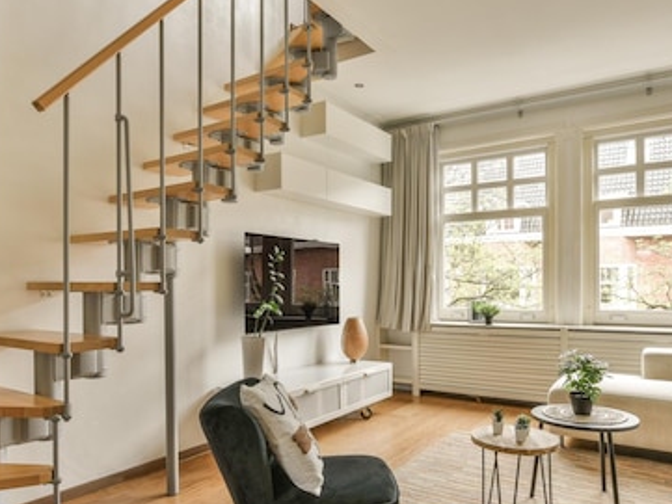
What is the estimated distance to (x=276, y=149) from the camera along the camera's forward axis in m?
4.19

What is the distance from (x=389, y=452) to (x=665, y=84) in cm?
374

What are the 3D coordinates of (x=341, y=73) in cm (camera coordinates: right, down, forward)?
(4, -143, 449)

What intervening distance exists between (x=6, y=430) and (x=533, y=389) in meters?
4.14

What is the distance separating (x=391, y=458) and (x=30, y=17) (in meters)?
3.25

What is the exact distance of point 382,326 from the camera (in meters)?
5.58

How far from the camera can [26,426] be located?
202 centimetres

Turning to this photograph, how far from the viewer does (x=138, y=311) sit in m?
2.29

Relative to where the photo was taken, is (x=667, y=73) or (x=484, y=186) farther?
(x=484, y=186)

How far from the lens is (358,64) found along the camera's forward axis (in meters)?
4.26

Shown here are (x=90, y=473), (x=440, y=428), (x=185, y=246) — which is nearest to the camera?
(x=90, y=473)

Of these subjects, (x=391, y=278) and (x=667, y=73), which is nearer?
(x=667, y=73)

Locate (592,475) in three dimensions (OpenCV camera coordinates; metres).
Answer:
(1.52, 1.33, 3.15)

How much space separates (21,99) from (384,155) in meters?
3.34

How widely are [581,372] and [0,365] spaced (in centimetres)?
288

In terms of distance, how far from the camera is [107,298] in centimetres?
231

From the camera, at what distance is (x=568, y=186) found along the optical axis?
16.3ft

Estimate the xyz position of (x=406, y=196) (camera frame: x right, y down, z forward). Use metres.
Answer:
(0.72, -0.55, 5.55)

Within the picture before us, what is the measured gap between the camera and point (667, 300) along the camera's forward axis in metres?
4.56

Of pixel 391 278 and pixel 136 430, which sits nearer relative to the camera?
pixel 136 430

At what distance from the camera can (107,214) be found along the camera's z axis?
3.05 m

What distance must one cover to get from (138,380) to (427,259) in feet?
10.3

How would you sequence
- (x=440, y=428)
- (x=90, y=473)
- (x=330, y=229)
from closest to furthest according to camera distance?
(x=90, y=473), (x=440, y=428), (x=330, y=229)
